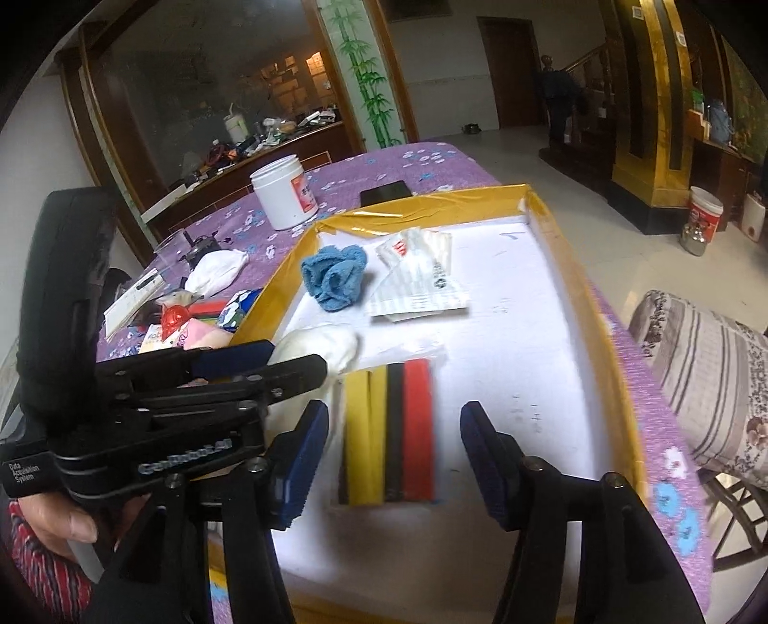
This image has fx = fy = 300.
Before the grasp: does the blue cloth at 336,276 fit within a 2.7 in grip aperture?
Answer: yes
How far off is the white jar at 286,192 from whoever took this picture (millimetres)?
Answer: 404 mm
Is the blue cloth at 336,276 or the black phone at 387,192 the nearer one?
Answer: the blue cloth
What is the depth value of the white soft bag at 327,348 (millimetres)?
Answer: 187 mm
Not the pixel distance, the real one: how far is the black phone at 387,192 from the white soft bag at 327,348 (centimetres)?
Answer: 33.0 cm
